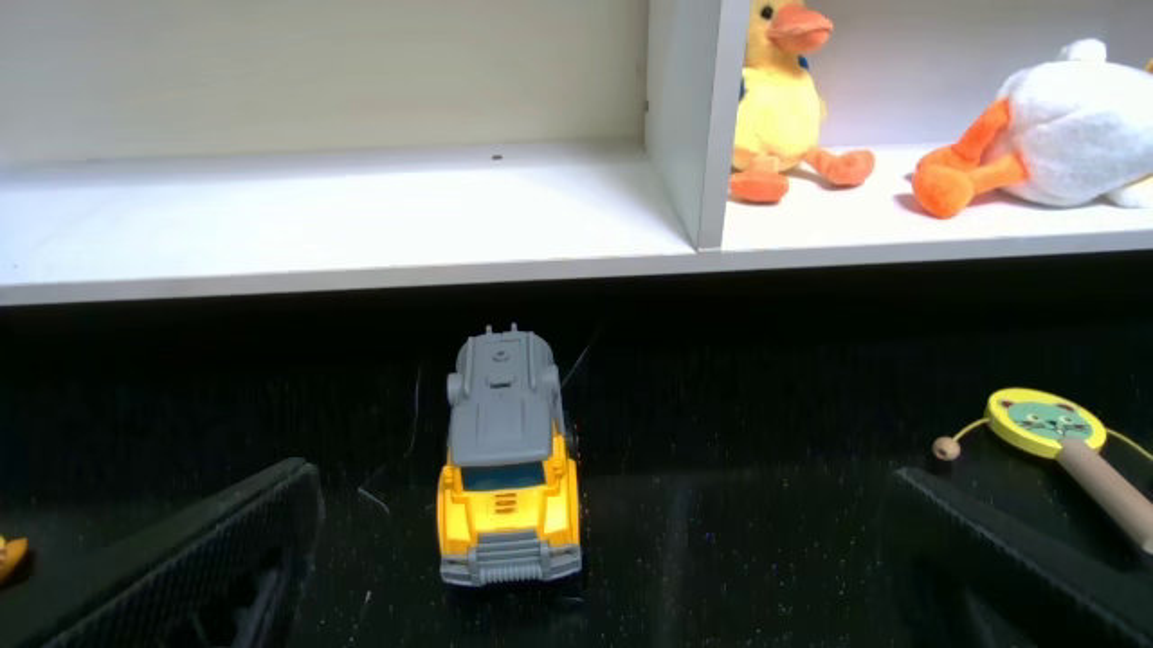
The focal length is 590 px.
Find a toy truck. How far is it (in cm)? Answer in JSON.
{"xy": [507, 488], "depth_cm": 22.7}
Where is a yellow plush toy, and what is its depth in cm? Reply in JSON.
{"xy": [782, 107], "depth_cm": 34.7}
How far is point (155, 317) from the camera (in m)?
0.440
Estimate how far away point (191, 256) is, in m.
0.311
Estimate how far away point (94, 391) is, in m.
0.368
